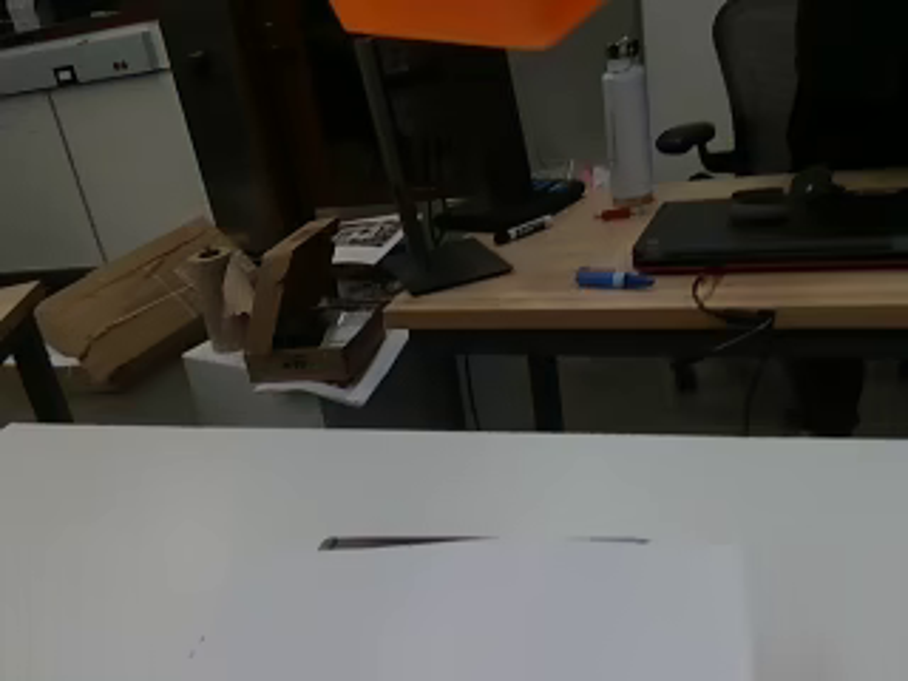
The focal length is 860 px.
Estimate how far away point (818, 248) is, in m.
1.11
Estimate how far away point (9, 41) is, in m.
3.98
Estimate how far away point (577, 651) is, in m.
0.30
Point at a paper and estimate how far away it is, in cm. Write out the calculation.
Position in the image: (478, 611)
Edges: (222, 611), (744, 611)
Size in pixels = 744 − 222 = 522 px
Actual size ≈ 20.3 cm
Depth = focal length × actual size ÷ size in pixels = 860 × 20.3 ÷ 522 = 33.4 cm
